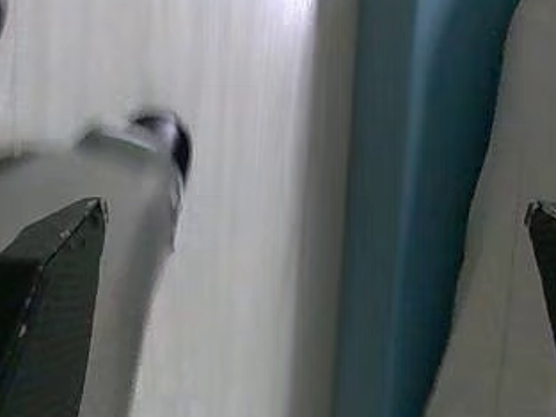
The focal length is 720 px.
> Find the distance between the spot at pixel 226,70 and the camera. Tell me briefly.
Roughly 63 centimetres from the viewpoint.
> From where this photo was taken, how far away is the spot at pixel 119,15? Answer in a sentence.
I'd say 61 centimetres.
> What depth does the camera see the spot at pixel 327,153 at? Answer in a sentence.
It's about 66 centimetres away.
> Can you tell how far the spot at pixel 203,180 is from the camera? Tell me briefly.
Close to 66 centimetres.
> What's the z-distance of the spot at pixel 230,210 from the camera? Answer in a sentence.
I'd estimate 67 centimetres.
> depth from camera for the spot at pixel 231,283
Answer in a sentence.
Its depth is about 68 centimetres.
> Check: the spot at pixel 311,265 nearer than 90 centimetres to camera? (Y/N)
Y
